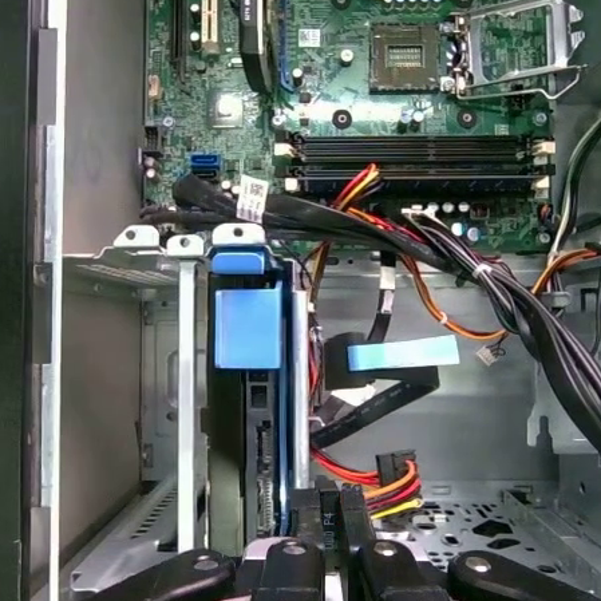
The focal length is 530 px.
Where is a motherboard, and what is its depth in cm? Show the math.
Pixel: (291, 83)
Opposite edges: (145, 115), (550, 115)
Size in pixels = 550 − 145 = 405 px
Physical size ≈ 24.4 cm
Depth = focal length × physical size ÷ size in pixels = 530 × 24.4 ÷ 405 = 31.9 cm
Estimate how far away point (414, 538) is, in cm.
26.6
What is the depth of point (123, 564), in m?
0.194
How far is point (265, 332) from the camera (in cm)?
17.6
